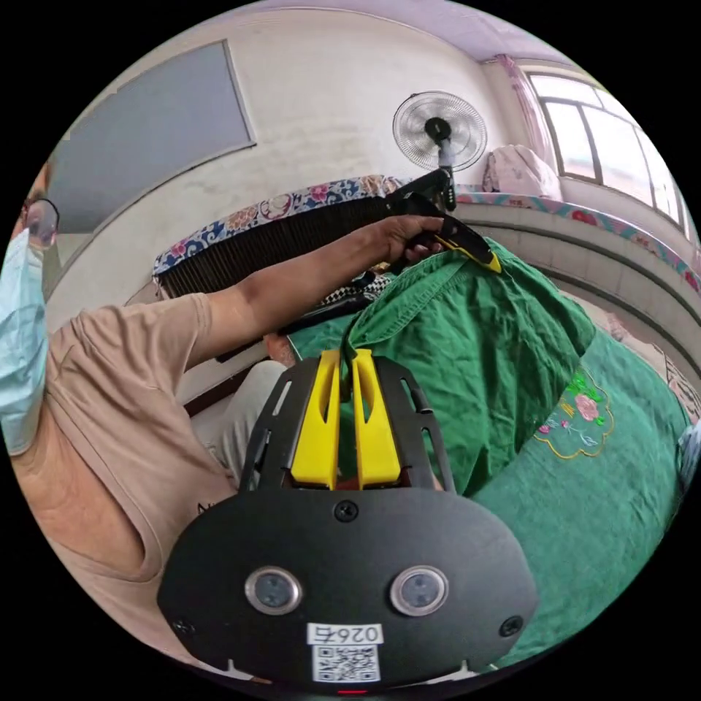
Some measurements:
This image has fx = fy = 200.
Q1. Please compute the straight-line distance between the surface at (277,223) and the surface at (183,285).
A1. Roughly 0.687 m

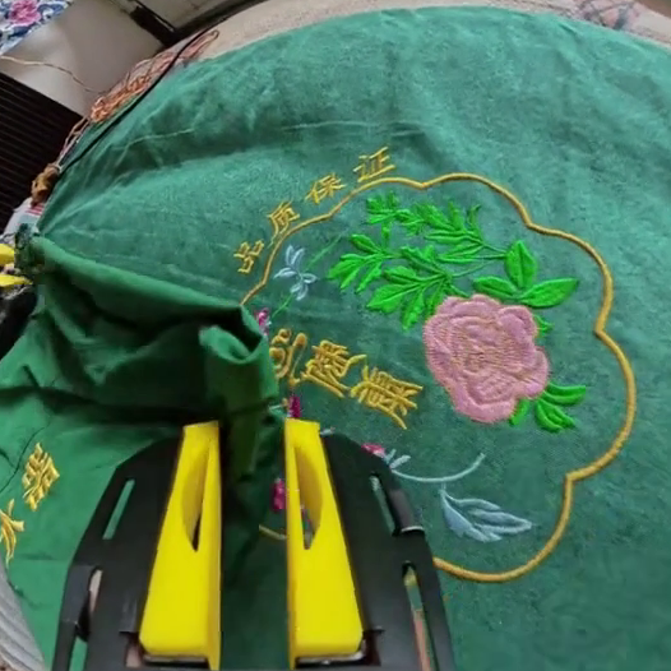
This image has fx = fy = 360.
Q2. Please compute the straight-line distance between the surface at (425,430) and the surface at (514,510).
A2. Roughly 0.072 m

